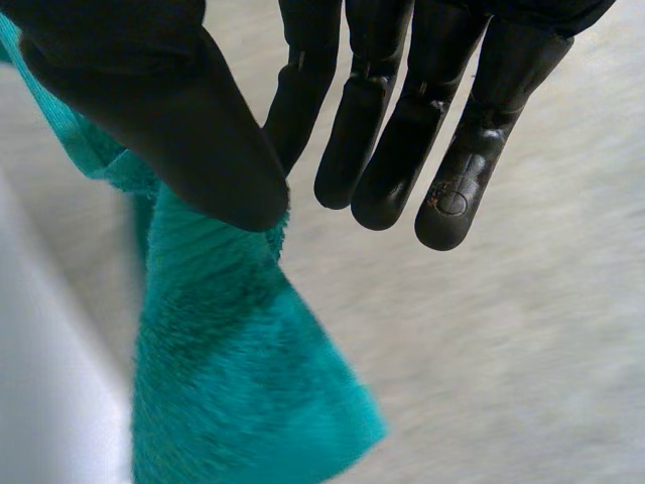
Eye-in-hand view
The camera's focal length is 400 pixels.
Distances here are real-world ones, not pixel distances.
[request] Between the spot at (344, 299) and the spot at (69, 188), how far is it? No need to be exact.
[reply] 0.49 metres
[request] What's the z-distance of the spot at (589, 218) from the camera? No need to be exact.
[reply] 0.63 metres
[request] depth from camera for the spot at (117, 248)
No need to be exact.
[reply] 0.65 metres
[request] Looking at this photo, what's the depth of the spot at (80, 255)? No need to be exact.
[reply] 0.65 metres
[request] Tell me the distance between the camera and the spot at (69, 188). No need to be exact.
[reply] 0.66 metres
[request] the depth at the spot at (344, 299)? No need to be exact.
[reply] 0.62 metres
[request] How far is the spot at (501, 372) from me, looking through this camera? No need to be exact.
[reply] 0.61 metres
